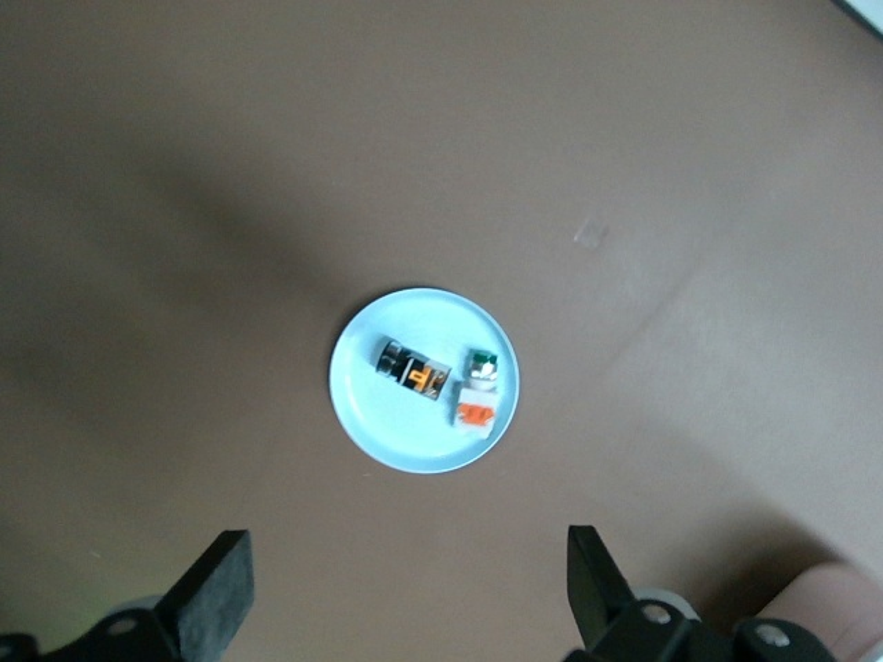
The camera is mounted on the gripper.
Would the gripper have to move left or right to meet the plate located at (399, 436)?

left

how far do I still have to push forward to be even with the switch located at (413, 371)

337 millimeters

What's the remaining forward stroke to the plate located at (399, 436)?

374 millimeters

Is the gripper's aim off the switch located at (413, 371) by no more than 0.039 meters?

yep

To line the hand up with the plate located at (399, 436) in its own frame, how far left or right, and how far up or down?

left 38 millimeters; down 72 millimeters

